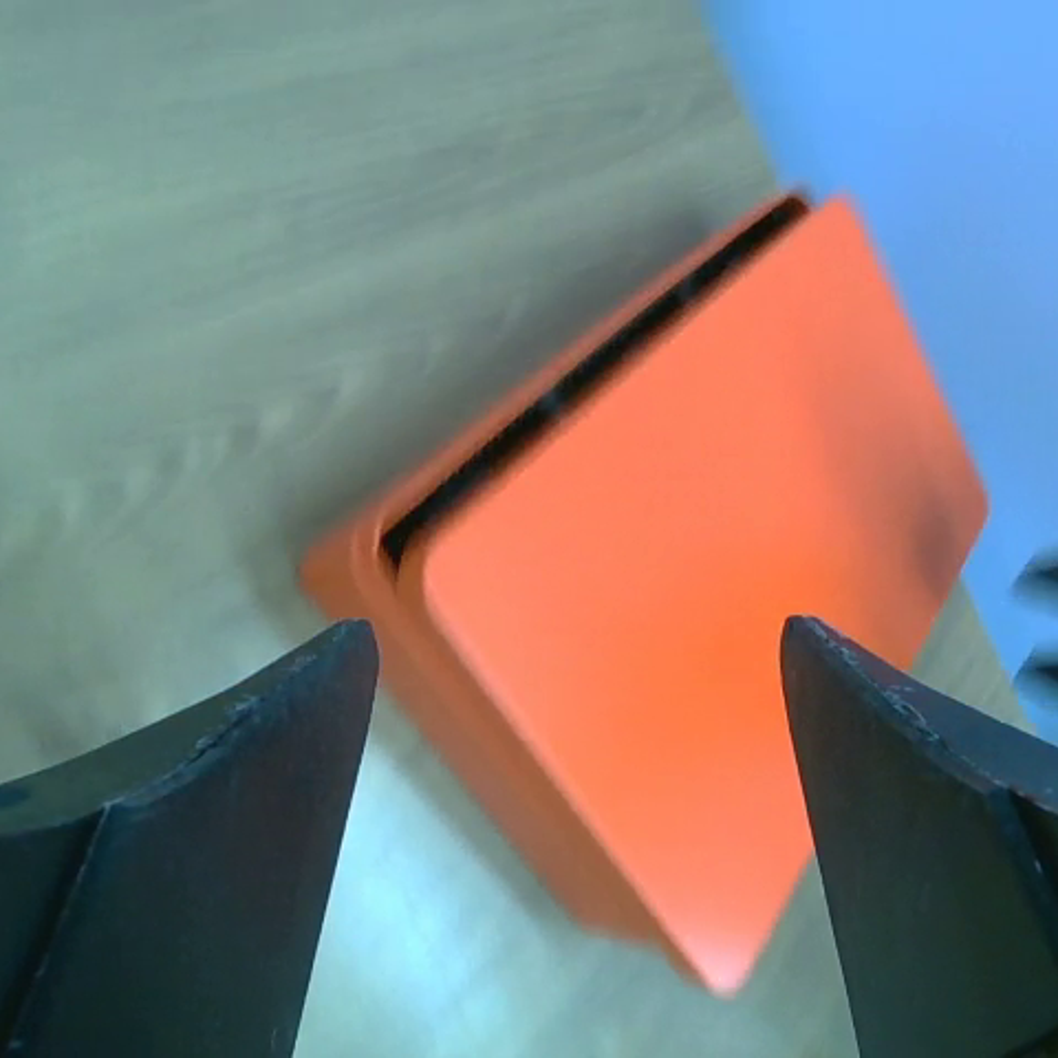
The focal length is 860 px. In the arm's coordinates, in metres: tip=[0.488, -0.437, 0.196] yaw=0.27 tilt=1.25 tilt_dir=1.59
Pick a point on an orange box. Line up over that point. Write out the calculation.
Orange box: pixel (741, 457)
Where the gripper would land: (261, 712)
Offset right in the picture ≈ 0.165 m
Offset up in the picture ≈ 0.108 m
Picture right, in the arm's axes = (cos(yaw), sin(yaw)) = (cos(0.27), sin(0.27)) = (0.964, 0.267)
Picture up, in the arm's axes = (-sin(yaw), cos(yaw)) = (-0.267, 0.964)
Move = offset right × picture right + offset up × picture up = 0.165 × (0.964, 0.267) + 0.108 × (-0.267, 0.964) = (0.130, 0.148) m
New position = tip + move = (0.488, -0.437) + (0.130, 0.148) = (0.618, -0.289) m
Length of the move = √(0.130² + 0.148²) = 0.197 m
Lined up before the move (within 0.02 m)? 0.197 ≥ 0.02, so no
